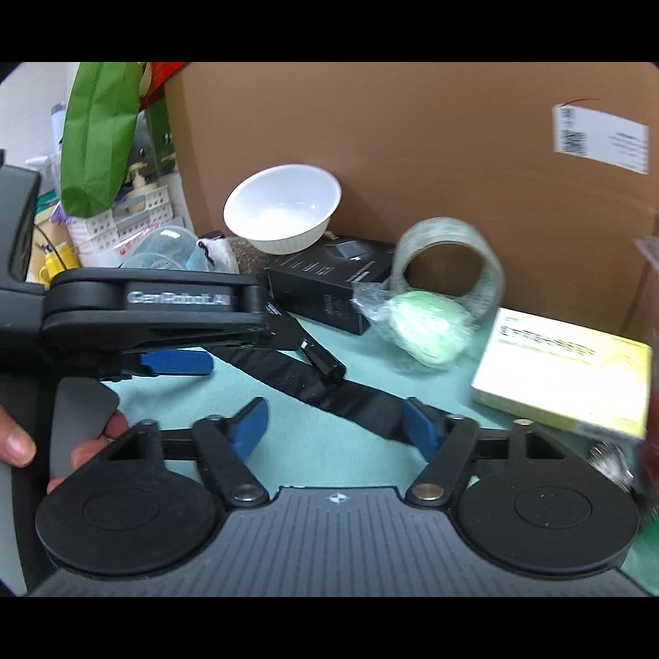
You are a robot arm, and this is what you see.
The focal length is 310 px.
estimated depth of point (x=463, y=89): 172 millimetres
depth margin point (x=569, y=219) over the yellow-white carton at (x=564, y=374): 35 millimetres
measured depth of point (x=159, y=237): 279 millimetres
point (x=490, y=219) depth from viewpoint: 230 millimetres
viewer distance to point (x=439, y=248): 278 millimetres
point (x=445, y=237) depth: 207 millimetres
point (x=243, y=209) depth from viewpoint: 299 millimetres
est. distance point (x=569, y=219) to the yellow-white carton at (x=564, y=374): 132 millimetres
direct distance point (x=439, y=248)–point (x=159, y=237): 291 millimetres
